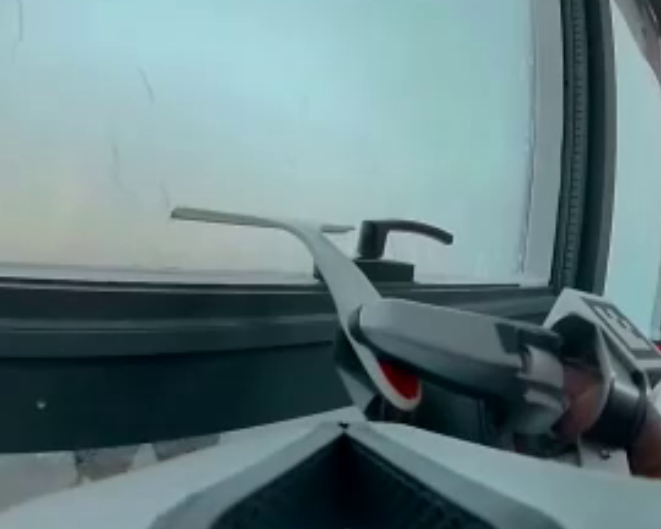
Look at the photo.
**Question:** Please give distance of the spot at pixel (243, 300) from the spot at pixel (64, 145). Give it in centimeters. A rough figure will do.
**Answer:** 17 cm

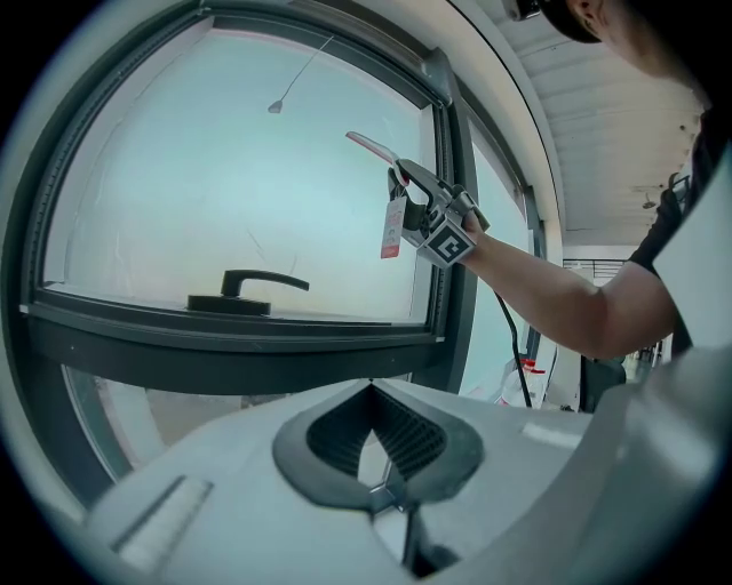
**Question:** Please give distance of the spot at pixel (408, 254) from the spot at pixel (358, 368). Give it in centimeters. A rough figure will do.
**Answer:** 29 cm

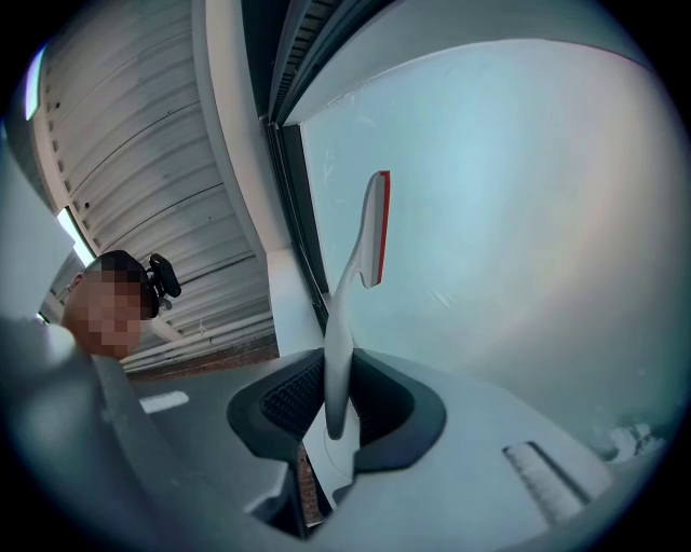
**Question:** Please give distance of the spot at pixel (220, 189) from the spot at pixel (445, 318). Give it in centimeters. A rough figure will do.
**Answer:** 159 cm

